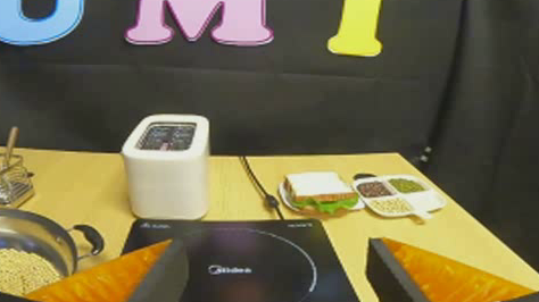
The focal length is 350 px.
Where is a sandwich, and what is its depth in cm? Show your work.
Position in the image: (316, 193)
Edges: (283, 193), (355, 193)
Apparent size = 355 - 283 = 72 px
True size: about 12.2 cm
Distance from the camera = focal length * true size / apparent size = 350 * 12.2 / 72 = 59.3 cm
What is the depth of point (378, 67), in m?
0.929
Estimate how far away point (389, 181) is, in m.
0.691
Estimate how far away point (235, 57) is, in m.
0.847
